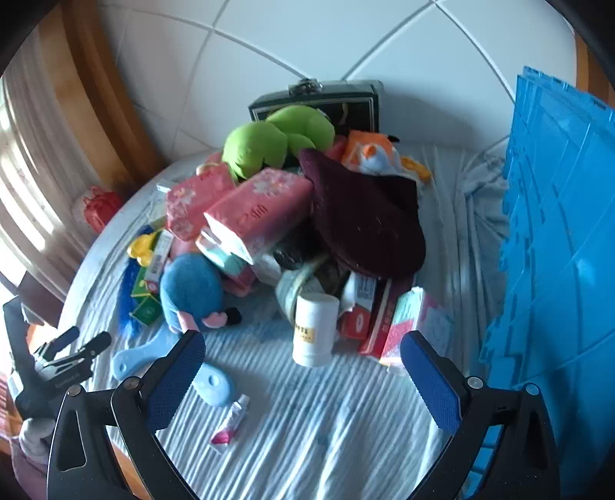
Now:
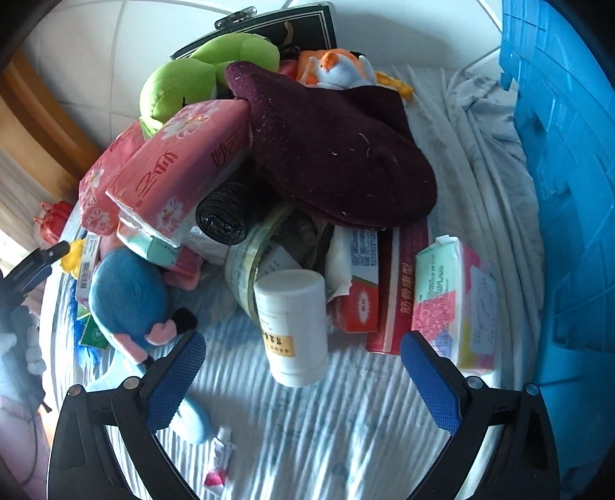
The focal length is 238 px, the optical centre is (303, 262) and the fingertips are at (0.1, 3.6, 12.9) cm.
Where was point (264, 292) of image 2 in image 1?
[304, 300]
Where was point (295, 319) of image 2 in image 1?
[320, 320]
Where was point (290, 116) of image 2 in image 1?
[338, 199]
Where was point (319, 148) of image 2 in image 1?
[351, 224]
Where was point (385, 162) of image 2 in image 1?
[389, 238]
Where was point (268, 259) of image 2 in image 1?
[308, 284]
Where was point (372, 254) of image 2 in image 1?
[370, 292]
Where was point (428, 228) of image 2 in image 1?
[413, 282]
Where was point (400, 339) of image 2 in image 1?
[380, 346]
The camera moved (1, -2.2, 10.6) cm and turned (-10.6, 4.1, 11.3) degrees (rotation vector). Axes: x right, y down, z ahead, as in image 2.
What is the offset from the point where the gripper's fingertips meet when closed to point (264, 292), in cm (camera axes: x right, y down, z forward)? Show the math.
Match in image 1: (304, 300)
Lens distortion: small
Without the rotation = (304, 300) rotated by (10.6, -4.1, -11.3) degrees = (290, 257)
Shift in y = 257 - 292 = -35 px
Pixels from centre = 257 - 262 = -5 px
Depth = (focal length * move down - pixels from centre * move ahead) / shift = (238 * (-2.2) - (-5) * 10.6) / (-35) = (-523.6 - (-53)) / (-35) = -470.6 / (-35) = 13.4 cm
Right of the camera = (x - centre x) * depth / focal length = (264 - 303) * 13.4 / 238 = -2.2 cm
Down from the camera = (y - centre y) * depth / focal length = (292 - 262) * 13.4 / 238 = 1.7 cm
Offset = (right, down, depth) - fingertips = (-2.2, 1.7, 13.4) - (0.1, 3.6, 12.9) = (-2.3, -1.9, 0.5) cm
Would closing now pinch that exact spot? maybe
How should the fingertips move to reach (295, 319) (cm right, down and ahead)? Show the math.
Match in image 1: (320, 320)
Lens distortion: small
Without the rotation = (320, 320) rotated by (10.6, -4.1, -11.3) degrees = (309, 272)
Shift in y = 272 - 319 = -47 px
Pixels from centre = 272 - 262 = 10 px
Depth = (focal length * move down - pixels from centre * move ahead) / shift = (238 * (-2.2) - 10 * 10.6) / (-47) = (-523.6 - 106) / (-47) = -629.6 / (-47) = 13.4 cm
Right of the camera = (x - centre x) * depth / focal length = (295 - 303) * 13.4 / 238 = -0.5 cm
Down from the camera = (y - centre y) * depth / focal length = (319 - 262) * 13.4 / 238 = 3.2 cm
Offset = (right, down, depth) - fingertips = (-0.5, 3.2, 13.4) - (0.1, 3.6, 12.9) = (-0.6, -0.4, 0.5) cm
Would closing now pinch that exact spot? maybe
